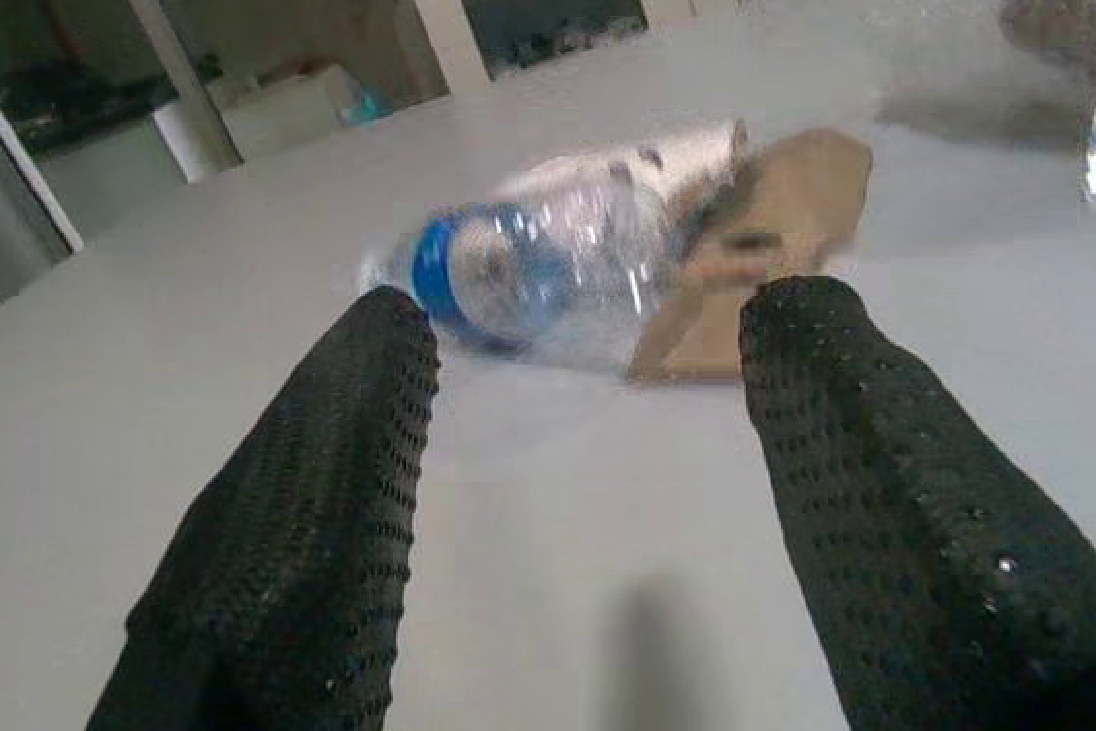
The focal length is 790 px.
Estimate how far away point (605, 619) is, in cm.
16.4
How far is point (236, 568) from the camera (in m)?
0.059
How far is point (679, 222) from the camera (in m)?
0.293
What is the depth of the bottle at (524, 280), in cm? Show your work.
Physical span ≈ 5.4 cm
Edges: (504, 201), (540, 342)
Span in pixels = √((540 − 504)² + (342 − 201)²) = 146 px
Depth = focal length × physical span ÷ span in pixels = 790 × 5.4 ÷ 146 = 29.2 cm
